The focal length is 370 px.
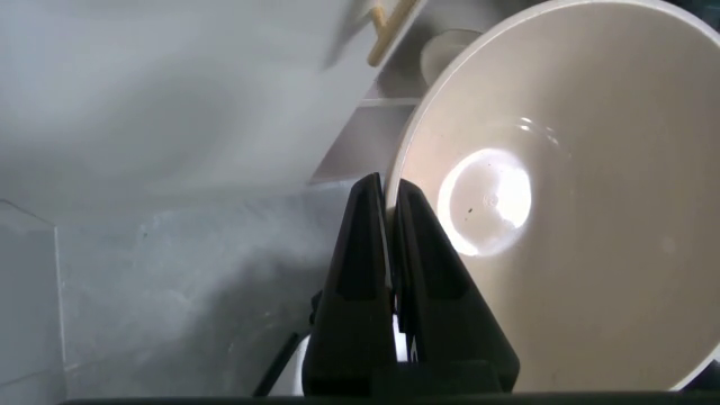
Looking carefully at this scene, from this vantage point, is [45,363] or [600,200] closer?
[600,200]

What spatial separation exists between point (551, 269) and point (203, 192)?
20.70 inches

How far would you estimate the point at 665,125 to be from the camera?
0.142 meters

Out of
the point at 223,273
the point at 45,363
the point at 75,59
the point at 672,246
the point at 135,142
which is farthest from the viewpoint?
the point at 223,273

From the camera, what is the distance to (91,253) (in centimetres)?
64.6

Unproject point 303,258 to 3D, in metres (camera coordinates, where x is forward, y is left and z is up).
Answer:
(0.787, 0.122, -0.110)

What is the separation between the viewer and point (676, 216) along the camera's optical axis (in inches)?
5.84

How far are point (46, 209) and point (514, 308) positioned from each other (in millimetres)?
577

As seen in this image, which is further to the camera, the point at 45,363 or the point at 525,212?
the point at 45,363

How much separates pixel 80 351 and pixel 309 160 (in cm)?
50.9

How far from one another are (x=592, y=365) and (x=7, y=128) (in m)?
0.424

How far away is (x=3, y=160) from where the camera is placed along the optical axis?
13.11 inches

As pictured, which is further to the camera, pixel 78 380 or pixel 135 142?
pixel 78 380

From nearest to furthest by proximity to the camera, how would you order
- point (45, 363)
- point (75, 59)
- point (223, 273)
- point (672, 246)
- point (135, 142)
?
point (672, 246), point (75, 59), point (135, 142), point (45, 363), point (223, 273)

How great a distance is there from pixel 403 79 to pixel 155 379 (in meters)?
0.651

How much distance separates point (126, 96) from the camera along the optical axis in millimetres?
289

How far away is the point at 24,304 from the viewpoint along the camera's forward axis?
1.644 ft

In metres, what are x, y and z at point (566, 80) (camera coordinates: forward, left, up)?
(0.144, -0.082, 0.050)

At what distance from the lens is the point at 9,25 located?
0.662 ft

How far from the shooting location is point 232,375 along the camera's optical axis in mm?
683

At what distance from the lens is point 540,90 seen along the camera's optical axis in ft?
0.487

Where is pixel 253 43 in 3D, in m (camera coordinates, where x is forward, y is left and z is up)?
(0.270, 0.079, 0.122)

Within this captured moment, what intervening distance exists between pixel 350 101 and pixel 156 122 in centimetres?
19.5
